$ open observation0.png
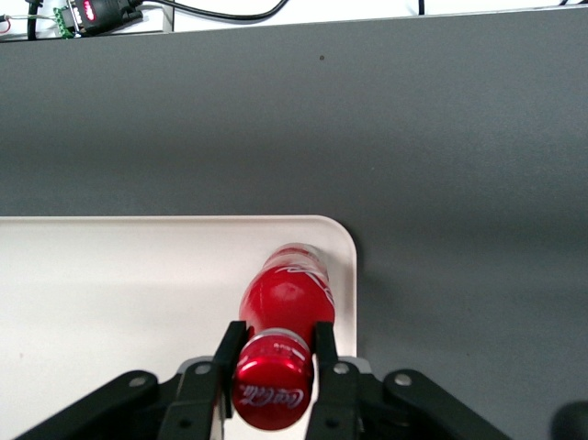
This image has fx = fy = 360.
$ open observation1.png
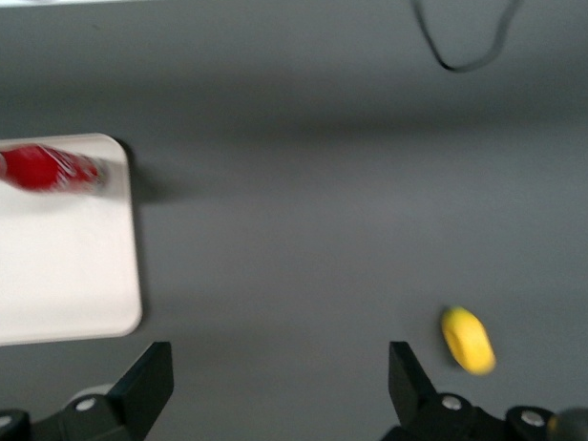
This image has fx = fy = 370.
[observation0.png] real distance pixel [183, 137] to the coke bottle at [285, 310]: 23.2 cm
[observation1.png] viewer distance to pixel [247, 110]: 49.1 cm
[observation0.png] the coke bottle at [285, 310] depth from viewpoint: 14.9 cm
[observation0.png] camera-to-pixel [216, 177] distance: 31.7 cm
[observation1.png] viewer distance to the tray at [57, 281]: 49.0 cm
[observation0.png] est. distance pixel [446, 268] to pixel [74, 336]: 33.3 cm
